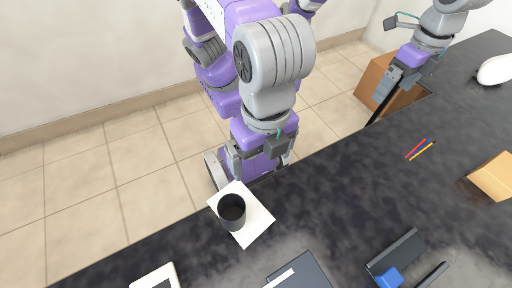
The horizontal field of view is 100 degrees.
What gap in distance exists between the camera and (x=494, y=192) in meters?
0.852

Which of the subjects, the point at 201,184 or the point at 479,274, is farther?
the point at 201,184

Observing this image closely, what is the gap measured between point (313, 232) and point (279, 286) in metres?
0.217

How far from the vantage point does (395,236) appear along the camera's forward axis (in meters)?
0.772

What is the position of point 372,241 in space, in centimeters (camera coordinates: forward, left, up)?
(75.9, -40.7, -34.0)

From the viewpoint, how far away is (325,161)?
3.076ft

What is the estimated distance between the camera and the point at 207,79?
2.563 feet

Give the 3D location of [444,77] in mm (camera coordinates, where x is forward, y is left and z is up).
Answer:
(1307, -1133, 400)

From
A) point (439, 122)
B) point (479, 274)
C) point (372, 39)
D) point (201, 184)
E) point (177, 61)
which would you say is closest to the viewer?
point (479, 274)

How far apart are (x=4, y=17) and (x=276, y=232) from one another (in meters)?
1.816

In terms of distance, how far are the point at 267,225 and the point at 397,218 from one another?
1.598 ft

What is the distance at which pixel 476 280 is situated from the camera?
0.704m

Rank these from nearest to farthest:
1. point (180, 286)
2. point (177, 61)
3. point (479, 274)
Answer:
1. point (180, 286)
2. point (479, 274)
3. point (177, 61)

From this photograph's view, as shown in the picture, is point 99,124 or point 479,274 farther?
point 99,124

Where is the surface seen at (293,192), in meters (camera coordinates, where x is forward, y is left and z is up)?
(0.851, -0.147, -0.190)

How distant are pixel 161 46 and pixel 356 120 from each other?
1.828 m

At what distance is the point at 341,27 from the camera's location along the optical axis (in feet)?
8.484

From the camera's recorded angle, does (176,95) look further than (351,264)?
Yes

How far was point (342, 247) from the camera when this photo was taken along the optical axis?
74.4 centimetres

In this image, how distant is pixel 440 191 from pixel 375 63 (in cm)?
141.4

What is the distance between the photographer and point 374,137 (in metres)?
1.023

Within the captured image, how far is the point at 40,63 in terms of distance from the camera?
1.419m

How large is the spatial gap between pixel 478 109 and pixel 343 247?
1.118m
